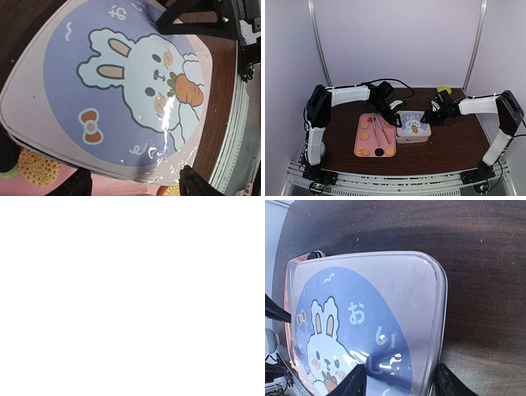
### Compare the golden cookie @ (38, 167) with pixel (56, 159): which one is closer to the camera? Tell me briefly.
Closer: pixel (56, 159)

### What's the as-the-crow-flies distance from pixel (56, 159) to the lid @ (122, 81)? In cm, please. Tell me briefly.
roughly 7cm

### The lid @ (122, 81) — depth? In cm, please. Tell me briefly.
Close to 10cm.

